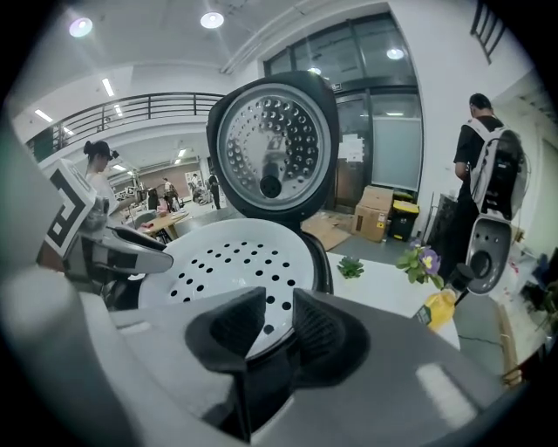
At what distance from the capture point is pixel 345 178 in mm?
2478

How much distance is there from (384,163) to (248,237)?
2.768m

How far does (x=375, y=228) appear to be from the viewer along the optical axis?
5.356 ft

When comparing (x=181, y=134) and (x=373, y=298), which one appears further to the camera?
(x=181, y=134)

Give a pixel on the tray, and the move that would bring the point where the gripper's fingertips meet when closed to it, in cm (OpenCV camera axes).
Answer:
(227, 261), offset (-6.5, -0.2, 6.3)

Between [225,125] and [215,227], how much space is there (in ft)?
0.667

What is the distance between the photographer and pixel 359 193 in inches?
94.19

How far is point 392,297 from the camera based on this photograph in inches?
10.17

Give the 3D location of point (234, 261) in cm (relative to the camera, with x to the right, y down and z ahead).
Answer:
(-6.1, 4.9, 16.6)

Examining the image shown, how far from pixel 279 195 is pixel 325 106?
0.172 metres

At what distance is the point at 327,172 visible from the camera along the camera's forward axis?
0.628 feet

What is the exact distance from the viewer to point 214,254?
0.572 ft

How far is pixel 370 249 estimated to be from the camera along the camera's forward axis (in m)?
1.569

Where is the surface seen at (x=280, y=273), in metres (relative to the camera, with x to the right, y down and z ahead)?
(0.000, 0.057, 0.147)

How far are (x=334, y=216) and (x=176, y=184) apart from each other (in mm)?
7041

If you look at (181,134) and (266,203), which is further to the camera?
(181,134)

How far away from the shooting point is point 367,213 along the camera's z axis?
1.665 meters

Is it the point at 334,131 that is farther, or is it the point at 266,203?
the point at 266,203
